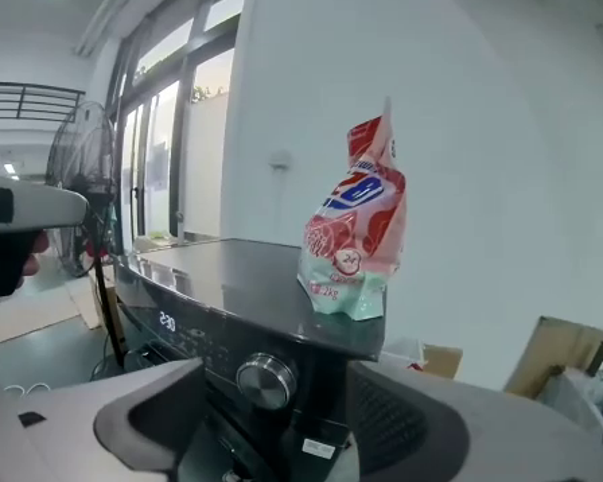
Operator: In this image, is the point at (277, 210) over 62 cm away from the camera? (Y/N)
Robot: Y
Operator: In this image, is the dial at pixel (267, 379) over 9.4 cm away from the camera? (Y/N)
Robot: Y
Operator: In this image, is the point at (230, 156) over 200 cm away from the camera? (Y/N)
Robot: N
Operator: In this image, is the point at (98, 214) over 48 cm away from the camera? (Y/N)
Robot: Y
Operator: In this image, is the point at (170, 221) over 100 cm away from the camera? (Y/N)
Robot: Y
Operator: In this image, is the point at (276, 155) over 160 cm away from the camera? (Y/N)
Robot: N
